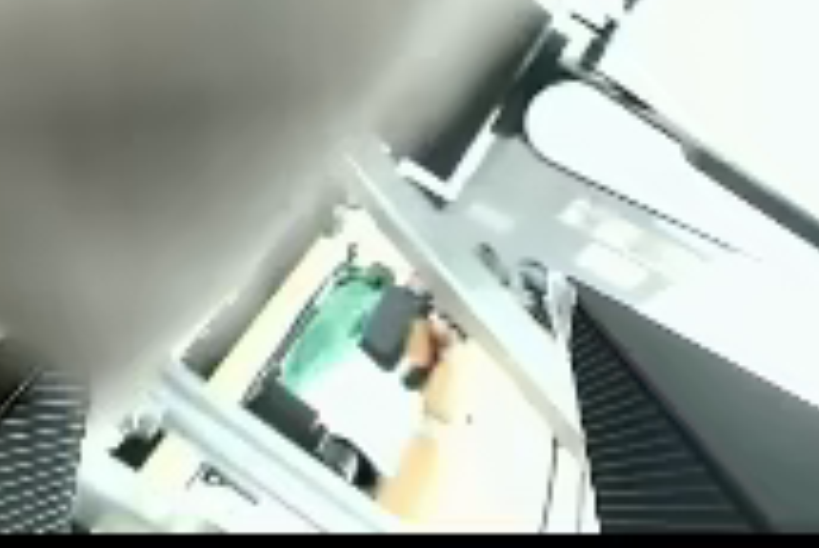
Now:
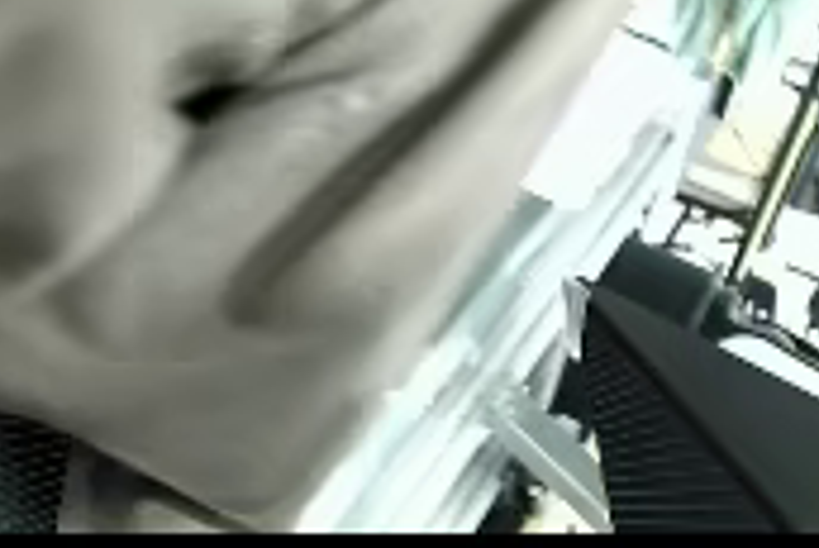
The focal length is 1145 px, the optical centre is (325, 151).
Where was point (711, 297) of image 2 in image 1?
[544, 37]
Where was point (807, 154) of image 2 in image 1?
out of view
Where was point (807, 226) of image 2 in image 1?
out of view
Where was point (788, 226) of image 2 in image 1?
out of view
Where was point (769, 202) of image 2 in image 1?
out of view
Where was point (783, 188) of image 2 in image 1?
out of view
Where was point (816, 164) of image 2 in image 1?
out of view
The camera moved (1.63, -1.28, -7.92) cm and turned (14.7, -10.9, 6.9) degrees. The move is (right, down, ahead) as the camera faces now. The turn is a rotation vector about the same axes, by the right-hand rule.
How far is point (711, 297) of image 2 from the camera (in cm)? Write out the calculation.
Match in image 1: (544, 37)
Lens distortion: small
Corrected for the turn = (544, 37) rotated by (-14.7, 10.9, -6.9) degrees = (785, 294)
Parallax in x = 785 - 711 = 74 px
Pixels from centre = 785 - 325 = 460 px
Depth = (focal length * move right - pixels from centre * move ahead) / parallax = (1145 * 1.63 - 460 * (-7.92)) / 74 = (1866.35 - (-3643.2)) / 74 = 5509.55 / 74 = 74.5 cm
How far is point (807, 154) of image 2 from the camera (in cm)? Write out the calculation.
Match in image 1: out of view, so can't triangulate
Estimated depth ≈ 295.0 cm
